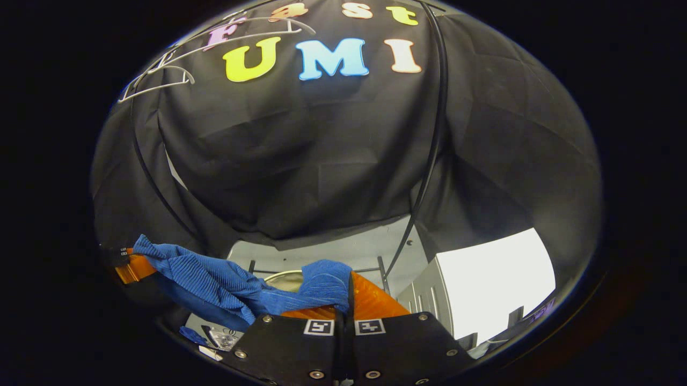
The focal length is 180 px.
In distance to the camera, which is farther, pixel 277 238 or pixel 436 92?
pixel 277 238

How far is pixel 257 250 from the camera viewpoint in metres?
1.069

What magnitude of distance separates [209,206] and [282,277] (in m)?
0.768

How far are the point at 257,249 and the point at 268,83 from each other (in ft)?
3.856

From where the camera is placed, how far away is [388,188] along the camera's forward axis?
3.506 feet

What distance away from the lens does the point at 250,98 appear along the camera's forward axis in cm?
57.9

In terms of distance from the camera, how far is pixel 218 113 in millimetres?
563

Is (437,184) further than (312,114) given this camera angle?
Yes

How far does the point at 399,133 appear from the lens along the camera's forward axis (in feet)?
2.761

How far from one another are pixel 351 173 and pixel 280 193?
41.8cm

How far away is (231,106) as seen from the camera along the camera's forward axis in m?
0.568

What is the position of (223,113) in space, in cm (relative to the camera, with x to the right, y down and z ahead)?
(-58.5, -45.6, 57.4)

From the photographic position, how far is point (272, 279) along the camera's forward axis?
46.8cm

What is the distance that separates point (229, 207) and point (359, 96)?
1.009 meters

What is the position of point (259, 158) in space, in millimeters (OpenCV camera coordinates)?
(-430, -218, 772)

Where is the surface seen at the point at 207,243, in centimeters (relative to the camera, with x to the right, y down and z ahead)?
(-97.4, 37.3, 89.4)

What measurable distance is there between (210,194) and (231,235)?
399 millimetres

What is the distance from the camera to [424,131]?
0.833 meters

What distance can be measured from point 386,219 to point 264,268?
942 millimetres

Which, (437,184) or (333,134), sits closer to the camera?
(333,134)

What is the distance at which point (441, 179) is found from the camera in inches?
38.57
